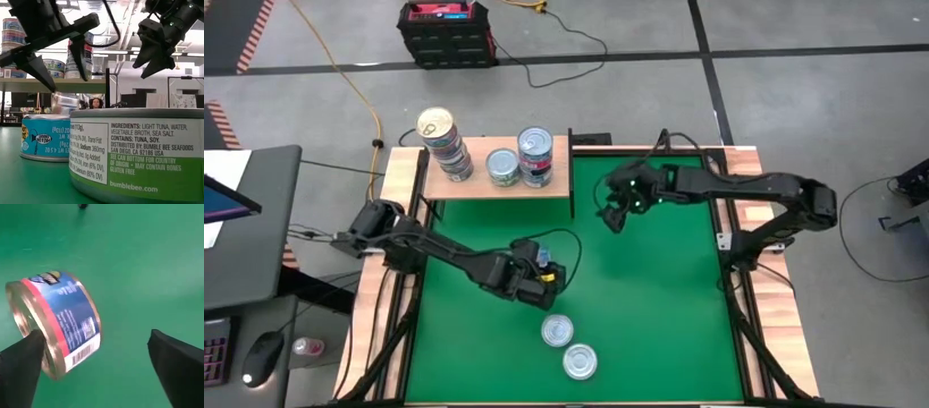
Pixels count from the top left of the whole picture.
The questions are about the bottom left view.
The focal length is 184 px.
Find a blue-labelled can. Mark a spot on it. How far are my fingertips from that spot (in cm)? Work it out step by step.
Where the fingertips would meet: at (95, 339), depth ≈ 11.0 cm
Blue-labelled can: at (57, 320), depth ≈ 11.5 cm
Ahead = object depth - fingertip depth = 11.5 - 11.0 = 0.5 cm
Right of the fingertips ≈ -2.3 cm
Down from the fingertips ≈ -1.2 cm
Total distance = sqrt(ahead^2 + right^2 + down^2) = sqrt(0.5^2 + (-2.3)^2 + (-1.2)^2) = 2.6 cm
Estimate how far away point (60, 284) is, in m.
0.128
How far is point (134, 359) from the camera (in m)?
0.219
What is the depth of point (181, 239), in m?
0.289
